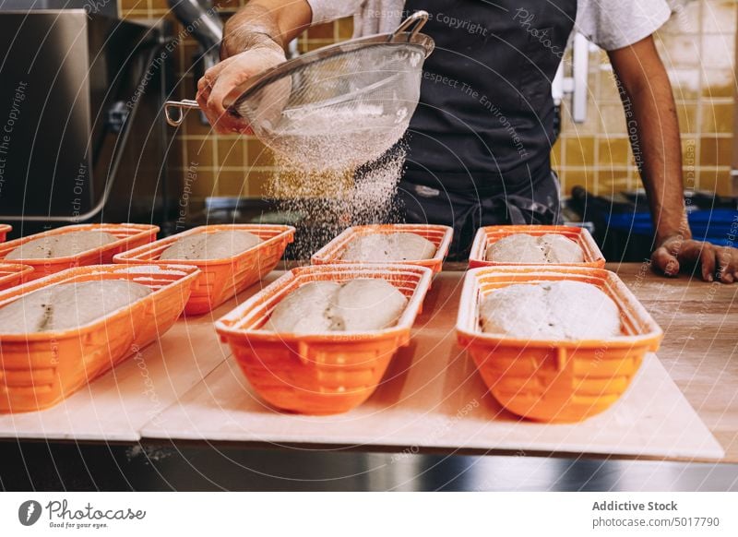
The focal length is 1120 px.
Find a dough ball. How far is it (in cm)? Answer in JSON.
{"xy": [338, 307], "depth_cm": 90.7}
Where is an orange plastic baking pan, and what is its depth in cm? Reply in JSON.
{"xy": [322, 353], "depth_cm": 80.4}
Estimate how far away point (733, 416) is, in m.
0.812
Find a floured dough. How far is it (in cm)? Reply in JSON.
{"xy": [551, 311], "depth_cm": 85.5}
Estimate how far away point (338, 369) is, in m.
0.810
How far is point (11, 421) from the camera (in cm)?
82.2
